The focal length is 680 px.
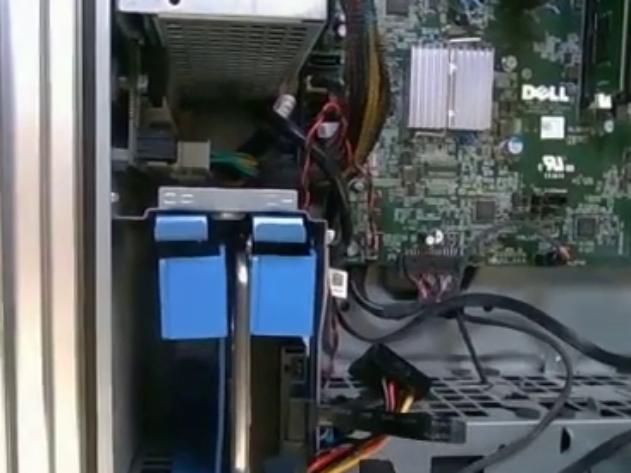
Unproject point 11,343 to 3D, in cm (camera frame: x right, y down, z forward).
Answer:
(-9.1, 3.2, 19.6)

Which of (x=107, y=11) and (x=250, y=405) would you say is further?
(x=250, y=405)

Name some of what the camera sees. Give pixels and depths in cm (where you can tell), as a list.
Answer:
- perforated metal cage (551, 429): 29.5 cm
- yellow wires (329, 468)

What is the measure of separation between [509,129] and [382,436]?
0.693 feet

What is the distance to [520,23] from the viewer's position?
36.9 centimetres

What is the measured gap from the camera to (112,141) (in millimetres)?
221

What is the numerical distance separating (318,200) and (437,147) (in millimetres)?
81

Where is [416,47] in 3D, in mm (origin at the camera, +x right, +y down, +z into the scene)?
(51, -96, 355)

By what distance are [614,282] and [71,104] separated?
0.319 meters

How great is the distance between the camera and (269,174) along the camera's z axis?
31.3 cm

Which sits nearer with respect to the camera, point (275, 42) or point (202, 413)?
point (275, 42)

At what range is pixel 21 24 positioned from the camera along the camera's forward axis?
0.194 metres

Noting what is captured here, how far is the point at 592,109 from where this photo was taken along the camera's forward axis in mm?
375

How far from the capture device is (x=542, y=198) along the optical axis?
37.5 centimetres

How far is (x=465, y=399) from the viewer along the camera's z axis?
0.323m

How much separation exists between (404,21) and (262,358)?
8.33 inches

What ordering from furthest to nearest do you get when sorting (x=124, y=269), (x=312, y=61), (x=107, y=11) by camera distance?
1. (x=312, y=61)
2. (x=124, y=269)
3. (x=107, y=11)

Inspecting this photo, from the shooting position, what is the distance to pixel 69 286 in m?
0.198
